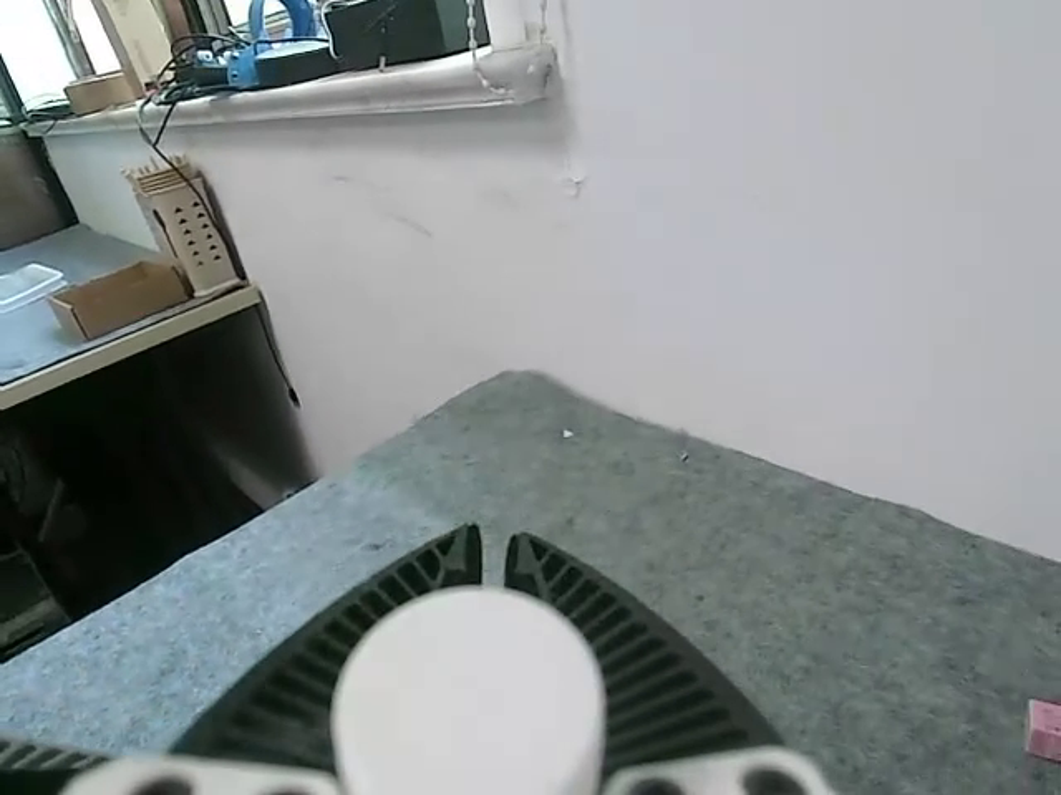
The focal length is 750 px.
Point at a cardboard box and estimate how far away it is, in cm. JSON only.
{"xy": [138, 290], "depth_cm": 133.0}
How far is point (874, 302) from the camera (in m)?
0.458
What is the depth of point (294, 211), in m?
1.035
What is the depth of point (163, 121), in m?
1.226
